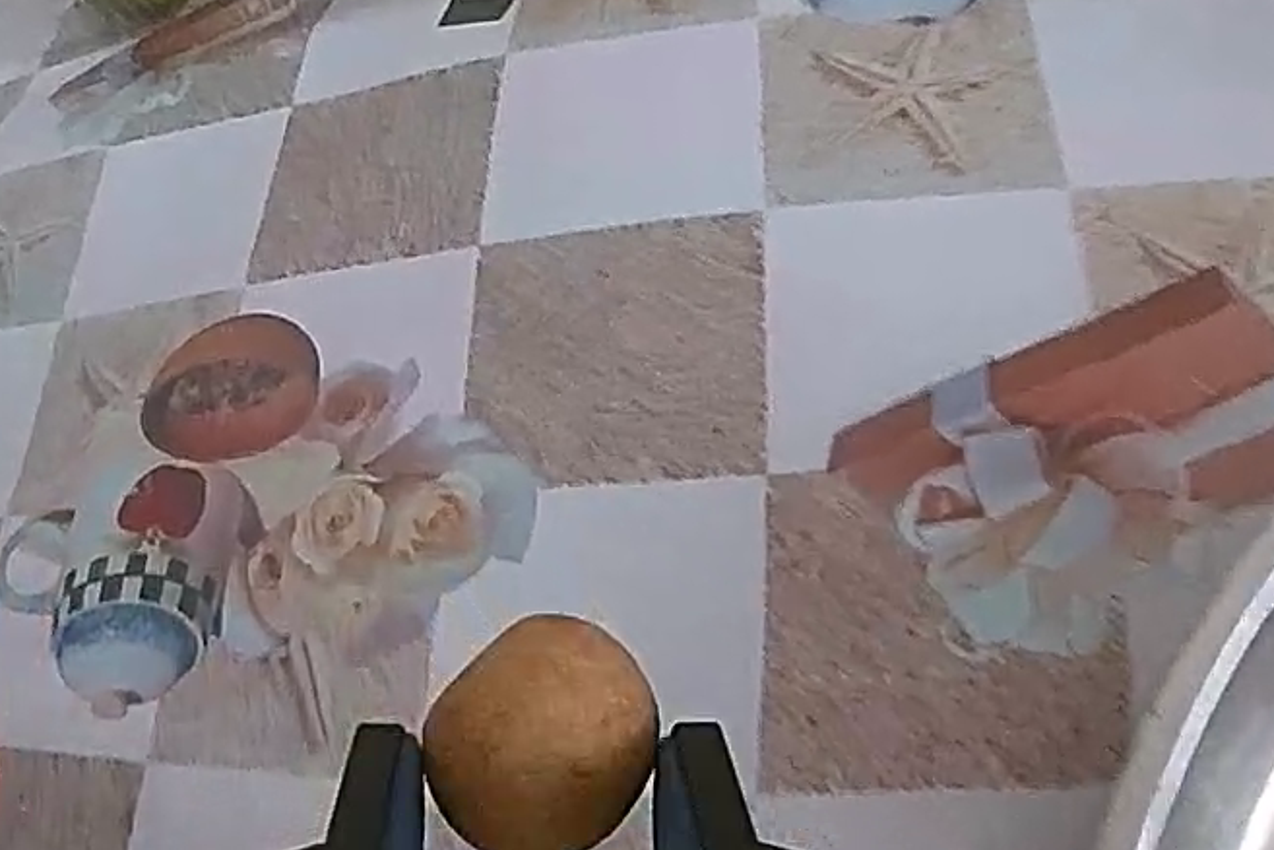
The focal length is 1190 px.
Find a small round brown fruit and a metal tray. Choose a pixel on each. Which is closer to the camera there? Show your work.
Small round brown fruit: at (540, 736), depth ≈ 11.7 cm
Metal tray: at (1207, 773), depth ≈ 15.2 cm
Compare the depths: 11.7 < 15.2
Closer: small round brown fruit
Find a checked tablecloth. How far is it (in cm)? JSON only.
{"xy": [629, 342], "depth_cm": 25.1}
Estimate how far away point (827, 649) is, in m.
0.208
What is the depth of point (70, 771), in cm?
25.6
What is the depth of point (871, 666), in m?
0.204
